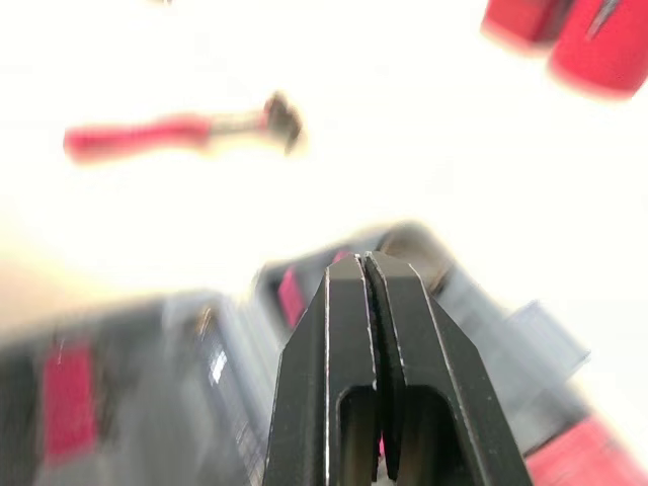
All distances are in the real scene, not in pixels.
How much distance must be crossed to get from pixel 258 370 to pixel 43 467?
3.16 inches

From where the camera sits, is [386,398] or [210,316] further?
[210,316]

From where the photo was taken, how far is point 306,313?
0.233ft

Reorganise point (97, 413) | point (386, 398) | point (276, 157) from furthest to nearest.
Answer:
point (276, 157)
point (97, 413)
point (386, 398)

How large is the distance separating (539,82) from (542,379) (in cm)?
42.5

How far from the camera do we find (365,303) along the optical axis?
2.77 inches

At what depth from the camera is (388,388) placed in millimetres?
60

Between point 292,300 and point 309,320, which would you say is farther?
point 292,300

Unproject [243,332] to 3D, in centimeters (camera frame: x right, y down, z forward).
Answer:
(-3.7, 4.1, 18.0)

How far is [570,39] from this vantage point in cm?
41.8

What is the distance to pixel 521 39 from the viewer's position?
1.579 feet

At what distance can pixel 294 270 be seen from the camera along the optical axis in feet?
0.65

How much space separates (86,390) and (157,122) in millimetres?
205

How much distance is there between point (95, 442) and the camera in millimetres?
144

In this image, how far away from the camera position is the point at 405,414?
0.06 metres

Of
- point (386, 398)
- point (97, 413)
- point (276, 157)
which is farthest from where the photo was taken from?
point (276, 157)

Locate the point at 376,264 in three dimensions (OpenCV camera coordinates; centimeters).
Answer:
(1.1, 0.5, 8.2)

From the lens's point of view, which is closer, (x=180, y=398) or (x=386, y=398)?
(x=386, y=398)

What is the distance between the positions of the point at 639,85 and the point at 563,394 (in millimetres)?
406

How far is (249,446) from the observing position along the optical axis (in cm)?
15.3

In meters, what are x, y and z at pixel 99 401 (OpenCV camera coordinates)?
(-0.089, 0.063, 0.154)

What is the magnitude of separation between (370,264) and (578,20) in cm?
47.6

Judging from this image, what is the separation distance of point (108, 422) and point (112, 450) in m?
0.01
